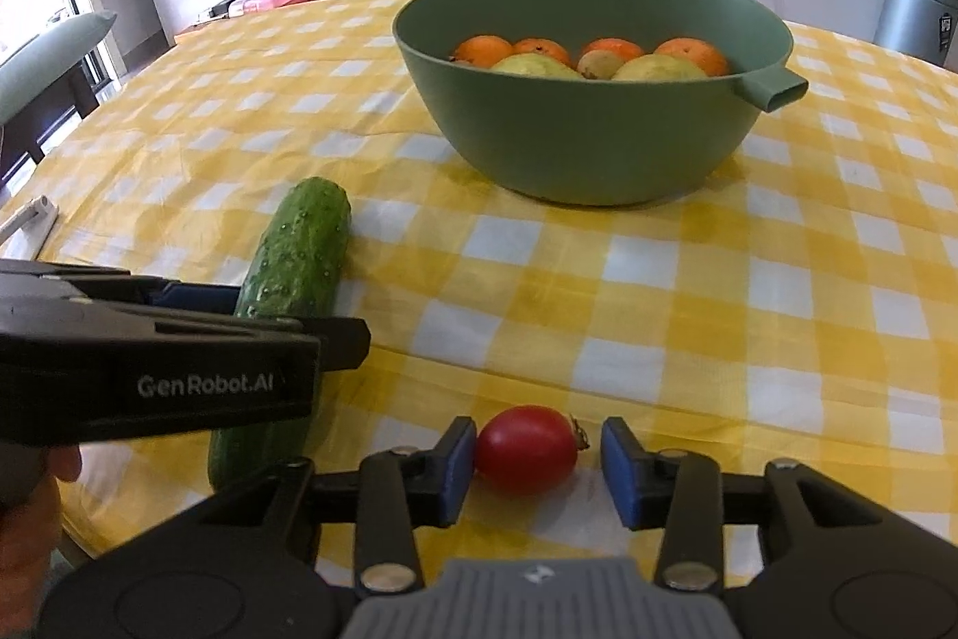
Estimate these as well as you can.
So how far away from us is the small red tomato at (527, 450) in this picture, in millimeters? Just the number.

127

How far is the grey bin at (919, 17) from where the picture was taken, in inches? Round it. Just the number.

38

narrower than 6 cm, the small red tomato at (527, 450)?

Yes

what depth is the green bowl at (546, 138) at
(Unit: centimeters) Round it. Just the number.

19

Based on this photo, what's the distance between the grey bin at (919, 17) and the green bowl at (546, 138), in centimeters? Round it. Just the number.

151

